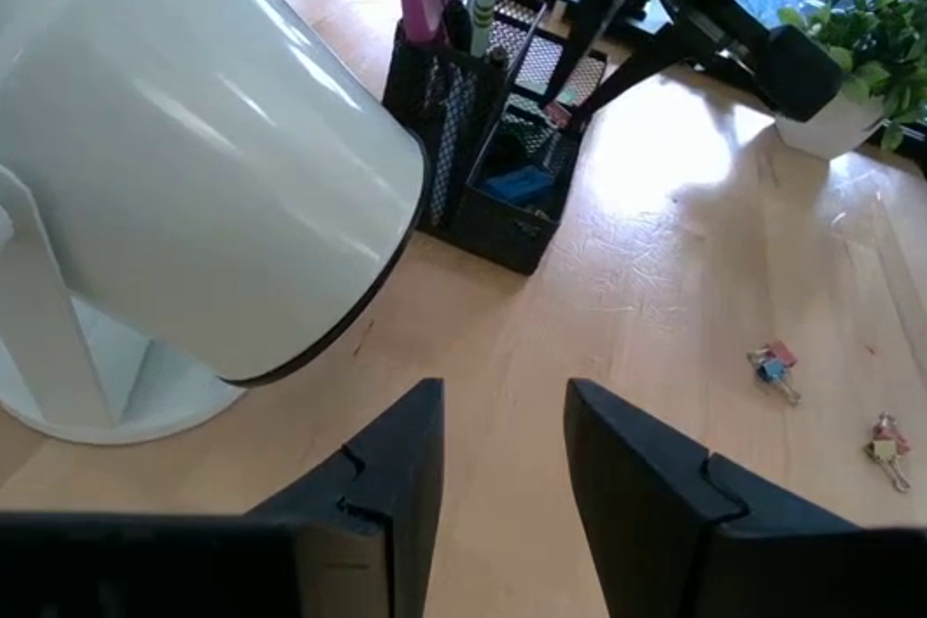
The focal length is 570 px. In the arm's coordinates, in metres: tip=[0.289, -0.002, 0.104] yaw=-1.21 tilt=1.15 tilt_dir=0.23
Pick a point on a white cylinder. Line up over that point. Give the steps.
White cylinder: at (139, 163)
Going straight down, the gripper lands at: (374, 598)
Error right in the image ≈ -0.081 m
Error up in the image ≈ 0.047 m
Image right, in the arm's axes = (cos(yaw), sin(yaw)) = (cos(-1.21), sin(-1.21)) = (0.353, -0.936)
Image up, in the arm's axes = (-sin(yaw), cos(yaw)) = (0.936, 0.353)
Move = error right × image right + error up × image up = -0.081 × (0.353, -0.936) + 0.047 × (0.936, 0.353) = (0.015, 0.092) m
Target = tip + move = (0.289, -0.002) + (0.015, 0.092) = (0.304, 0.090) m
Length of the move = √(0.015² + 0.092²) = 0.093 m
Already lined up (within 0.02 m)? 0.093 ≥ 0.02, so no
